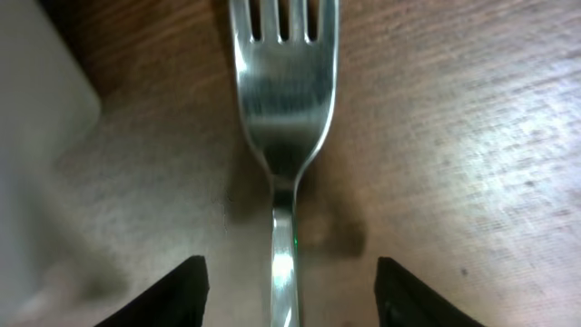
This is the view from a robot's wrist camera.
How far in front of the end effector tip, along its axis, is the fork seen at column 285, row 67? approx. 8 mm
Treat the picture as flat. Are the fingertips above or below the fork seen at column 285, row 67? below
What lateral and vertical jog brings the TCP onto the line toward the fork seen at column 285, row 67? left by 0 mm, up by 62 mm
